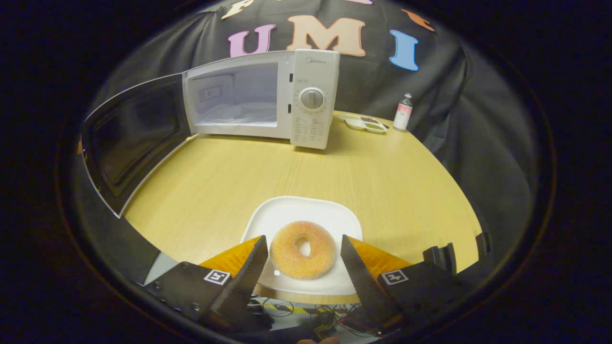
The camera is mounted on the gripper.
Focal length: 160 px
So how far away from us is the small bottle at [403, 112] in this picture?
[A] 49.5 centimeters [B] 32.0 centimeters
A
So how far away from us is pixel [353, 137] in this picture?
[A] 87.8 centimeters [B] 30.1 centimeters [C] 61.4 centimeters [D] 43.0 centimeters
D
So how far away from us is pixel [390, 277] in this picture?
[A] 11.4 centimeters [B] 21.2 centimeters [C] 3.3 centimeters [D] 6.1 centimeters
D
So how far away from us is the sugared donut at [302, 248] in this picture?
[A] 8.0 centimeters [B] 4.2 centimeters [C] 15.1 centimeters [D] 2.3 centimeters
C
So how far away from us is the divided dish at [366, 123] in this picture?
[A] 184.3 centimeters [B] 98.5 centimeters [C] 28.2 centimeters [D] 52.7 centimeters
D
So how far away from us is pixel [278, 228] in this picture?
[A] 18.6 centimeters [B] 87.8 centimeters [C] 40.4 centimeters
A
